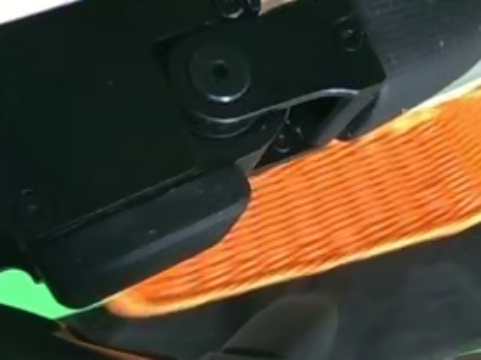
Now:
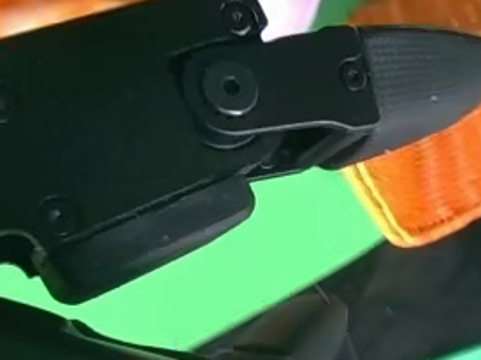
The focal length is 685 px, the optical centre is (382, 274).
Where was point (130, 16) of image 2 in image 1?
on the gripper
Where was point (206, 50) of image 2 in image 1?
on the gripper
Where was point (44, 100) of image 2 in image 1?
on the gripper
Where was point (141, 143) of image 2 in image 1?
on the gripper
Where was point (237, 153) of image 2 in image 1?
on the gripper
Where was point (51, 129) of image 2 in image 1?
on the gripper
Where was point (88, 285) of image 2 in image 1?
on the gripper
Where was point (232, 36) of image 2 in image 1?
on the gripper
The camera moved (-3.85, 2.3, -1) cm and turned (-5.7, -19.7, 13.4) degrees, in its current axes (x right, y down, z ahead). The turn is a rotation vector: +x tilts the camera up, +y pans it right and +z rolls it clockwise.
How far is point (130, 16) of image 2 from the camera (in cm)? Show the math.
In image 1: it moves with the camera, so can't triangulate
Depth ~ 7.6 cm
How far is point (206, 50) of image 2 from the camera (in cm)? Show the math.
In image 1: it moves with the camera, so can't triangulate
Depth ~ 8.0 cm
